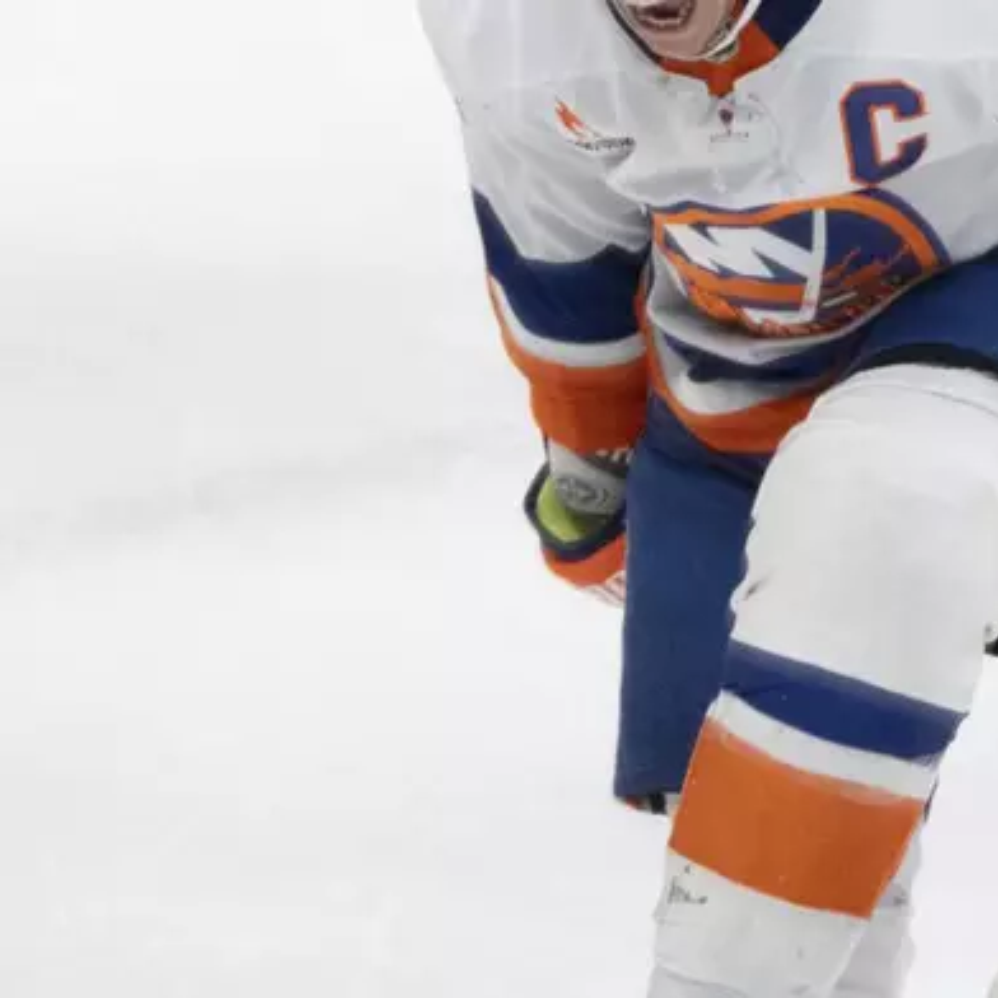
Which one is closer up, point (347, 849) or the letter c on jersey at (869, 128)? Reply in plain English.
The letter c on jersey at (869, 128) is the nearer one.
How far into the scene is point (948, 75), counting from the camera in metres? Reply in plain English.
Somewhere near 2.24 meters.
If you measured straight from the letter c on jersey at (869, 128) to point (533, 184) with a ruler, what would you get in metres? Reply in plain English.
Somewhere around 0.44 meters.
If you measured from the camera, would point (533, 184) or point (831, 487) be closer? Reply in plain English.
Point (831, 487) is nearer the lens.
